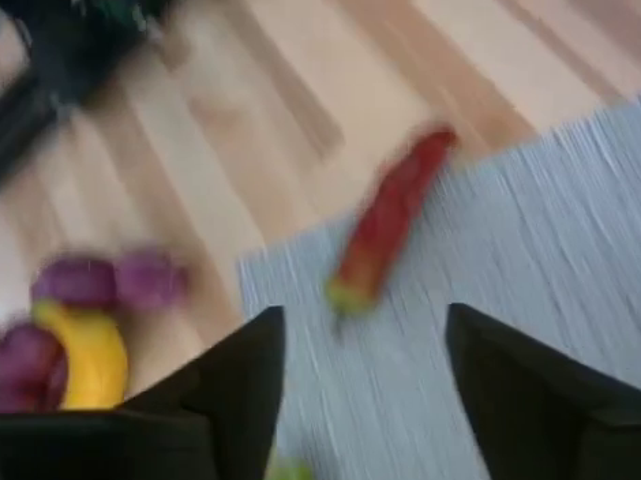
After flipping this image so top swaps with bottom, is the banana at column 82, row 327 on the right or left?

left

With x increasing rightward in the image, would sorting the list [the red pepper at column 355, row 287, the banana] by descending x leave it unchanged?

yes

